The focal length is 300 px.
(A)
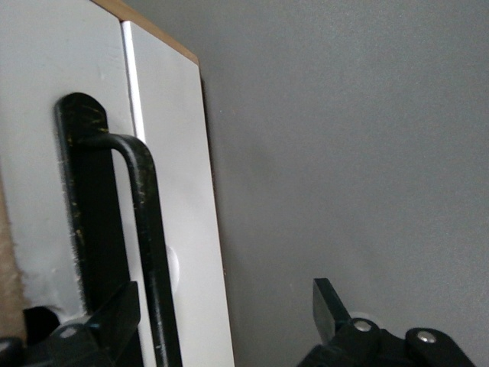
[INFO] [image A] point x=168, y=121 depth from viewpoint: 21.5 centimetres.
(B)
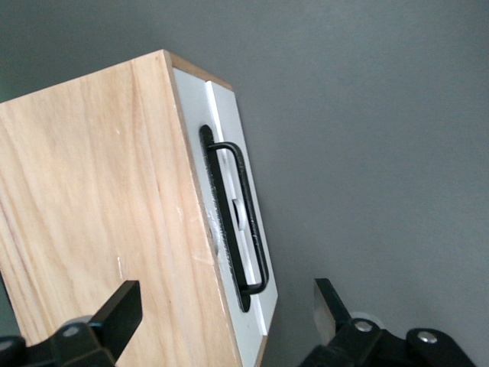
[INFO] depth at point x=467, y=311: 42.3 centimetres.
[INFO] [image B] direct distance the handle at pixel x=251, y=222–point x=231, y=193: 5.0 centimetres.
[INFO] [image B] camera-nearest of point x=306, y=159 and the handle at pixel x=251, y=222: The handle at pixel x=251, y=222.
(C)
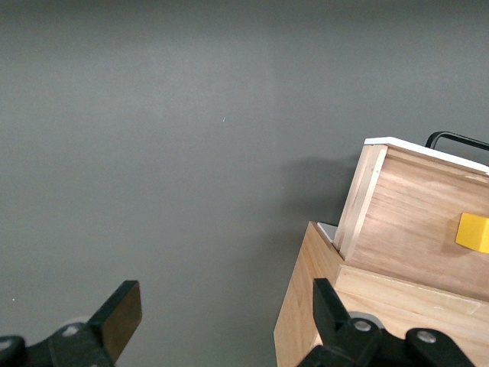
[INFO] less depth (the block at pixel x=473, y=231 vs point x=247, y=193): The block at pixel x=473, y=231.
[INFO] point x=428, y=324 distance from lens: 38.7 centimetres.
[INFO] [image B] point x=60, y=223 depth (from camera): 30.1 centimetres.
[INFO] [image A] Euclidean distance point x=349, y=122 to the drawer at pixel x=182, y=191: 15.3 centimetres.
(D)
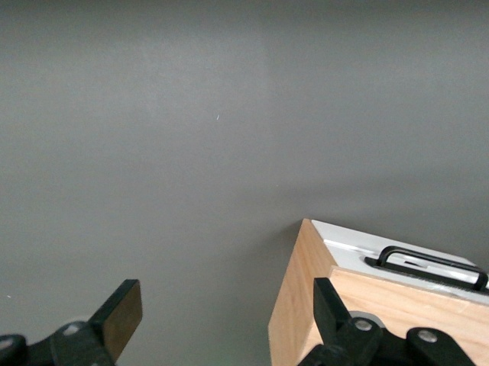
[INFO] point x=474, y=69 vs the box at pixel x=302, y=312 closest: The box at pixel x=302, y=312.
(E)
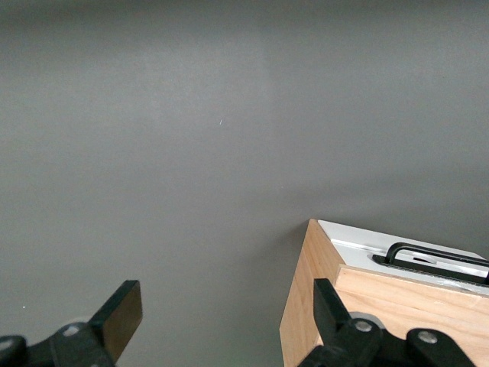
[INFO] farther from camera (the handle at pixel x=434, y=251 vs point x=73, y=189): Point x=73, y=189.
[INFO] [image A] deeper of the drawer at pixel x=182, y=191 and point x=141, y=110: The drawer at pixel x=182, y=191.
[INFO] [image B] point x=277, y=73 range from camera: 42.9 centimetres.
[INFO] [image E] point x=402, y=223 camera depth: 58.5 centimetres.
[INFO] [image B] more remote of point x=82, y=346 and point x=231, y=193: Point x=231, y=193.
